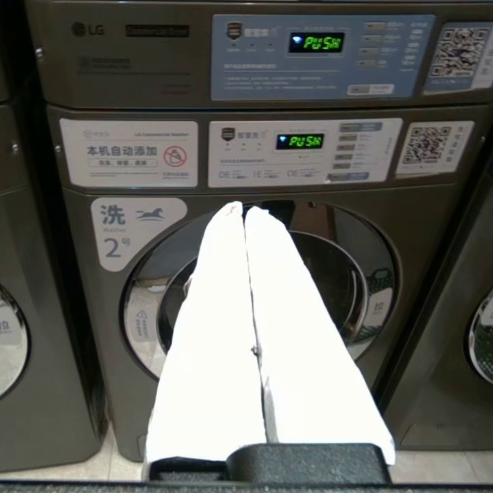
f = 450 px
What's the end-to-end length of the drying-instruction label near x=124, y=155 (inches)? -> The longest measurement of the drying-instruction label near x=124, y=155 is around 7.5 inches.
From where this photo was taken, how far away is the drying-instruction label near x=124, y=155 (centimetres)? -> The z-distance from the camera to the drying-instruction label near x=124, y=155 is 64.3 centimetres.
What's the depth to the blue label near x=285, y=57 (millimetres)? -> The depth of the blue label near x=285, y=57 is 566 millimetres.
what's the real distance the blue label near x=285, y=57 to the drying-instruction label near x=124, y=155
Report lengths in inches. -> The blue label near x=285, y=57 and the drying-instruction label near x=124, y=155 sit about 10.0 inches from each other.
